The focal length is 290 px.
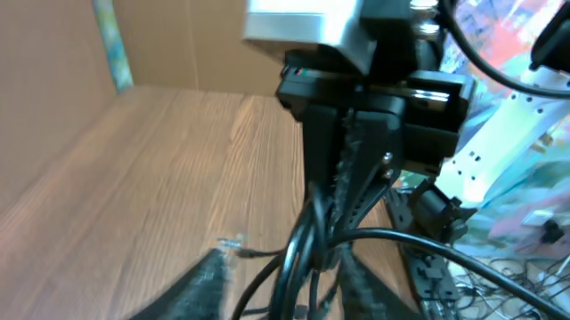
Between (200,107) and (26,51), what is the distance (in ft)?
1.325

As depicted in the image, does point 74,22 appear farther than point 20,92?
Yes

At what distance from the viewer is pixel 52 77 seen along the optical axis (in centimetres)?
63.2

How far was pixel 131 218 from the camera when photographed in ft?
1.807

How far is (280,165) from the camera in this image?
0.701m

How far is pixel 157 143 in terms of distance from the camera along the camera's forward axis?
72.7 centimetres

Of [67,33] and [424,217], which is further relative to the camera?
[67,33]

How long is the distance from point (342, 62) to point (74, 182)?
26.89 inches

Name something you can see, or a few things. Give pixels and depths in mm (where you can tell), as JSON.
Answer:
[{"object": "cords", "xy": [303, 249]}, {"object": "black power strip", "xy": [432, 270], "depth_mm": 485}]

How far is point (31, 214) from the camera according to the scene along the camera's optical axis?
537 millimetres

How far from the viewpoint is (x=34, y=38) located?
1.889 feet

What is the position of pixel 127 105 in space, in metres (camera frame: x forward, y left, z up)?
(0.847, 0.465, 0.162)

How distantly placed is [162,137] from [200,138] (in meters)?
0.097

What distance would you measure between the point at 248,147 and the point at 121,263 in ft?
1.246

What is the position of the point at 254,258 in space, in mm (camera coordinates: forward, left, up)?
(510, 56, -173)

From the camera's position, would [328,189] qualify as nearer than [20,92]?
Yes

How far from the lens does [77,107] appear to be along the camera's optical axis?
2.343ft

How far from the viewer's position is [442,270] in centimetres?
48.9
